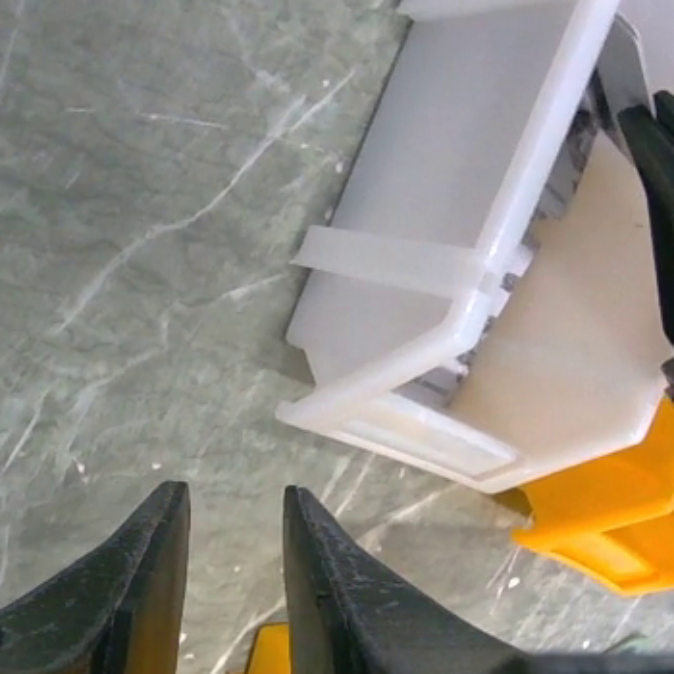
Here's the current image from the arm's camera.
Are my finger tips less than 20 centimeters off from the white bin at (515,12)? Yes.
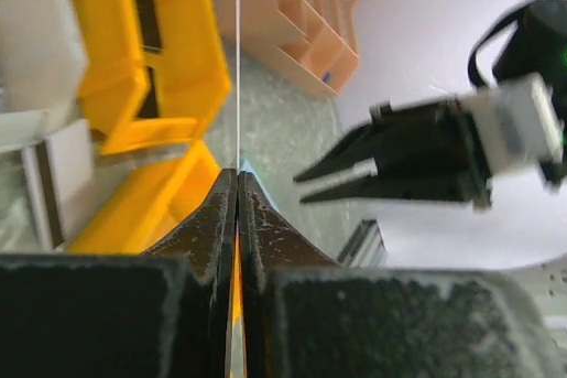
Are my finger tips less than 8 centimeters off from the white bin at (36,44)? No.
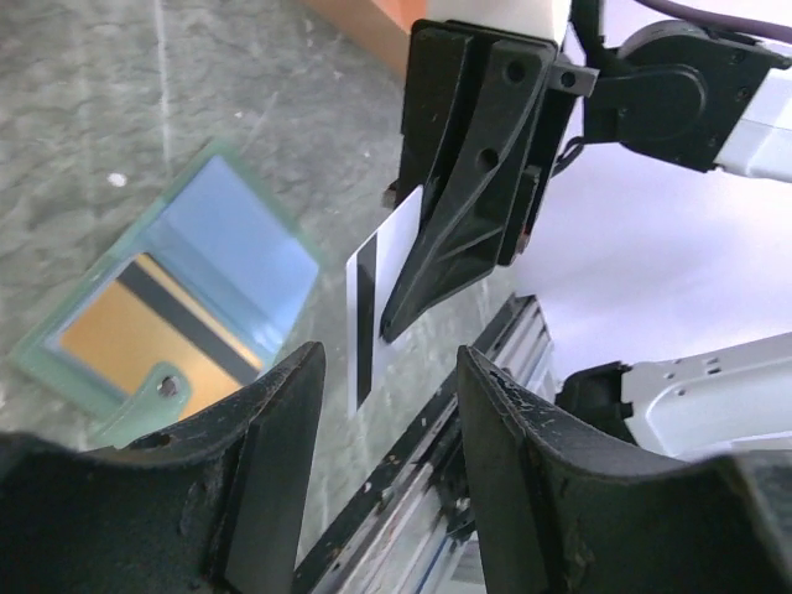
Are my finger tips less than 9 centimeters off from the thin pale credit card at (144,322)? No.
